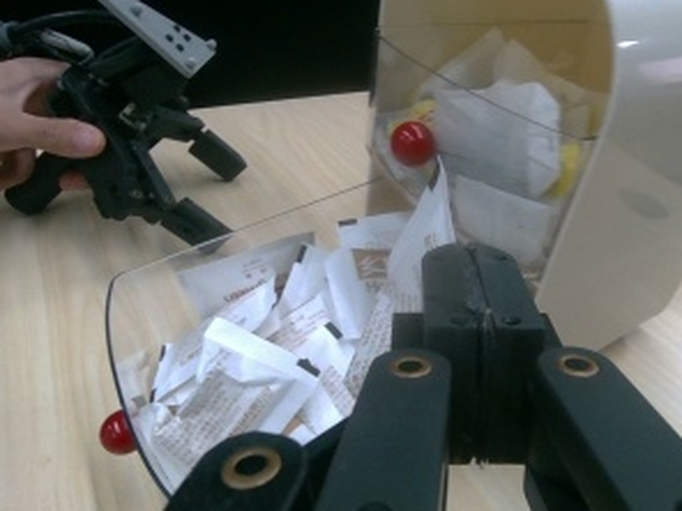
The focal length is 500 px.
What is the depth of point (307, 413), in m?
0.191
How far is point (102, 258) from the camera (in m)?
0.309
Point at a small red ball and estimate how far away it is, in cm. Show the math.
Position in the image: (411, 139)
Endpoints: (398, 158), (427, 129)
Apparent size = sqrt((427 - 398)^2 + (158 - 129)^2) = 41 px
Actual size: about 1.6 cm
Distance from the camera = focal length * actual size / apparent size = 500 * 1.6 / 41 = 19.5 cm
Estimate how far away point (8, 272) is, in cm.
28.9
